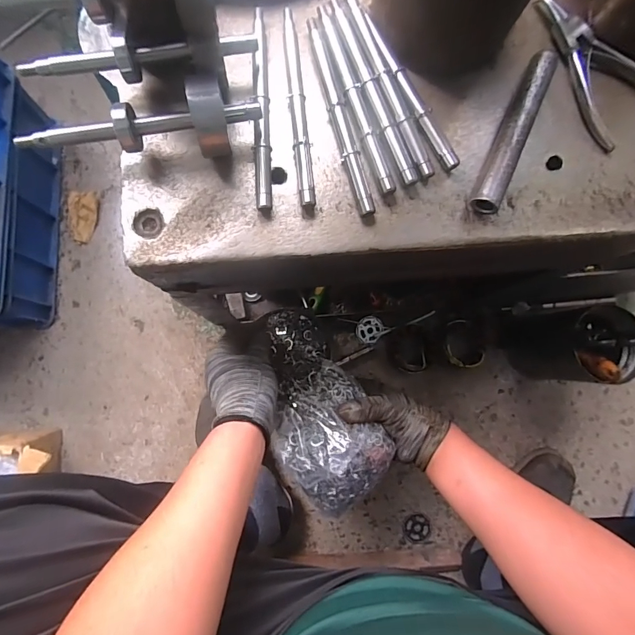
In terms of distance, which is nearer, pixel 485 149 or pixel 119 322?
pixel 485 149

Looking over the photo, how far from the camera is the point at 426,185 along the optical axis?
313 millimetres

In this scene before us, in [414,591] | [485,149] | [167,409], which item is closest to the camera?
[485,149]

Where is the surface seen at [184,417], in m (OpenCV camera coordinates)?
(-0.232, 0.173, 0.703)

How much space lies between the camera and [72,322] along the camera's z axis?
2.302ft

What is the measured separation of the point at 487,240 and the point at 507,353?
0.510m

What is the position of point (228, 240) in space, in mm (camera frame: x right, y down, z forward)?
(-67, -58, 296)

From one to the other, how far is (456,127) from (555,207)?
0.334 feet

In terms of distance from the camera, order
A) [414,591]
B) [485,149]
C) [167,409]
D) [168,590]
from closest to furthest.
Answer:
1. [168,590]
2. [485,149]
3. [414,591]
4. [167,409]

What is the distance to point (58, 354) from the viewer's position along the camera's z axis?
69.1 centimetres

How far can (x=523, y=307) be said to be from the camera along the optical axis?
2.461 feet

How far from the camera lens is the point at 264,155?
0.294 metres

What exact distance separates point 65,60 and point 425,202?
0.277 m

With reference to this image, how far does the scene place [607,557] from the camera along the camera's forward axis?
339 mm

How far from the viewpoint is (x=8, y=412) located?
680 millimetres

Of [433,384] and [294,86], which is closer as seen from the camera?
[294,86]

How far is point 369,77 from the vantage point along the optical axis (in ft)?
1.002

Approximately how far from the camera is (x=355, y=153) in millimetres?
299

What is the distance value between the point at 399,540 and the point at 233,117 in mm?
714

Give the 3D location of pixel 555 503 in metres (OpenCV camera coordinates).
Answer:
(0.228, 0.178, 0.392)

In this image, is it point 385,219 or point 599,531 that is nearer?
point 385,219

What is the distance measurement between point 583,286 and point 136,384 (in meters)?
0.819

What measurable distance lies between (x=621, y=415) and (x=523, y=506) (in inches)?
21.02
